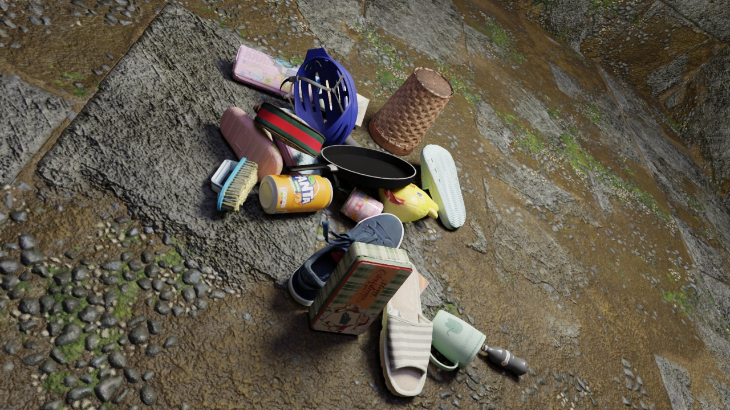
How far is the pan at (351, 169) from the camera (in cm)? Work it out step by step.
Edge pixels: (287, 167), (415, 174)
True size parallel to the image plane: about 29.1 cm
Size in the image = sqrt((415 - 287)^2 + (174 - 167)^2) = 128 px
Focal length: about 520 px
Depth = focal length * true size / size in the image = 520 * 29.1 / 128 = 118.2 cm
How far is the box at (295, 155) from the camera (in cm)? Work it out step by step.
Edge pixels: (275, 139), (321, 174)
True size parallel to the image plane: about 13.6 cm
Size in the image = sqrt((321 - 275)^2 + (174 - 139)^2) = 58 px
Depth = focal length * true size / size in the image = 520 * 13.6 / 58 = 121.9 cm
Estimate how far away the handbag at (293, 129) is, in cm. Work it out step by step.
Edge pixels: (253, 107), (321, 148)
True size parallel to the image plane: about 17.1 cm
Size in the image = sqrt((321 - 253)^2 + (148 - 107)^2) = 79 px
Depth = focal length * true size / size in the image = 520 * 17.1 / 79 = 112.6 cm
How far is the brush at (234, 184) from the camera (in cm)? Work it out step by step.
Edge pixels: (232, 160), (232, 211)
True size parallel to the image plane: about 10.1 cm
Size in the image = 211 - 160 = 51 px
Depth = focal length * true size / size in the image = 520 * 10.1 / 51 = 103.0 cm
